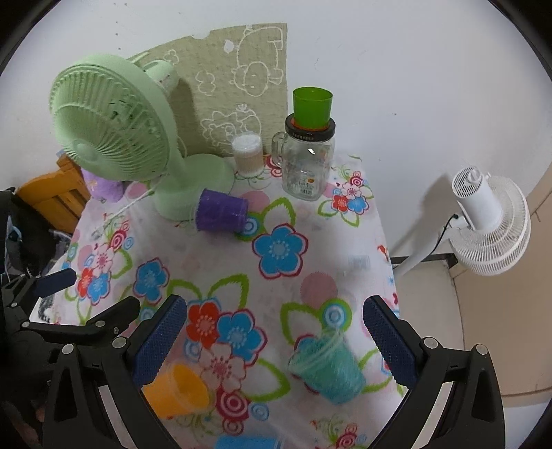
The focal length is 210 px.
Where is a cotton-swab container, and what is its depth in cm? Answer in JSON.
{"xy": [246, 153], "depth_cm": 36.1}
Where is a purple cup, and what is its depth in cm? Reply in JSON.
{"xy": [220, 215], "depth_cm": 30.5}
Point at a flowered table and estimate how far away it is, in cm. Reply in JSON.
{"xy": [344, 256], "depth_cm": 32.0}
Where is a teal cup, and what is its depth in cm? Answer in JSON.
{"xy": [327, 365], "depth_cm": 18.7}
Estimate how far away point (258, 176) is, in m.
0.415
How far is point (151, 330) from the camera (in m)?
0.073
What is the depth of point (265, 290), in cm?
30.0
